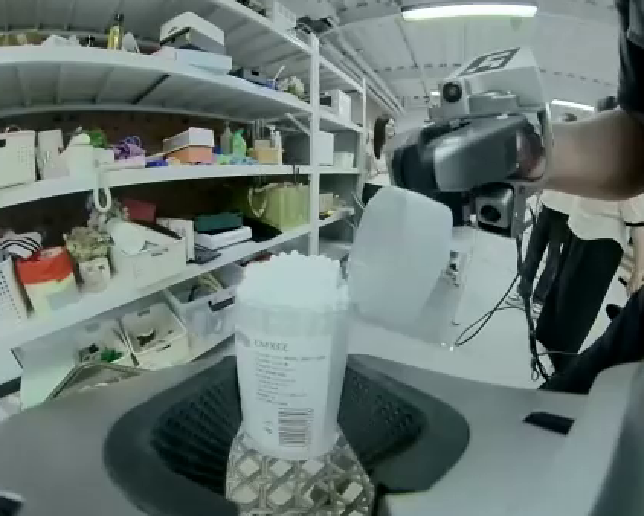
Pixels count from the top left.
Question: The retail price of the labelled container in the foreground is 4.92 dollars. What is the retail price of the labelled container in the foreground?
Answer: The retail price of the labelled container is 4.92 dollars.

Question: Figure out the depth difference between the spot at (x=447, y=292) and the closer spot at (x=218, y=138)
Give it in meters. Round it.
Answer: 0.6 m.

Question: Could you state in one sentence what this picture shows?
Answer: This picture shows a close view from a gripper of a labelled container with a white top, with stocked shelves and several people in the room behind it.

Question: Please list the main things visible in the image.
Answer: Labelled container, shelves, baskets, boxes, dark device, cables, people, ceiling light

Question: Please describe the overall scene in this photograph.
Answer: The photograph shows an indoor storage area with metal shelves holding baskets, boxes and assorted household items. In the foreground, a labelled cylindrical container filled with white-tipped items stands in front of a dark, textured surface. On the right, a person's arm is beside a dark device, and other people are partly visible in the background.

